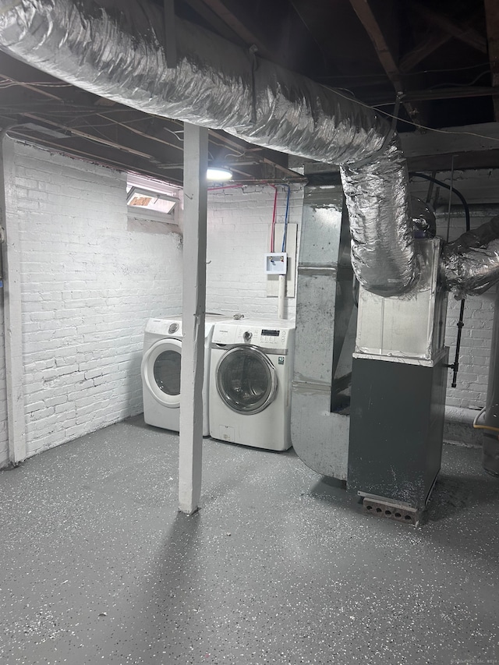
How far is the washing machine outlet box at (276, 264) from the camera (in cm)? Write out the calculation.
Opposite edges: (276, 252), (276, 275)
Physical size ≈ 22.3 cm
Apparent size = 275 - 252 = 23 px
Focal length ≈ 450 px
Depth = focal length · physical size / apparent size = 450 · 22.3 / 23 = 436.3 cm
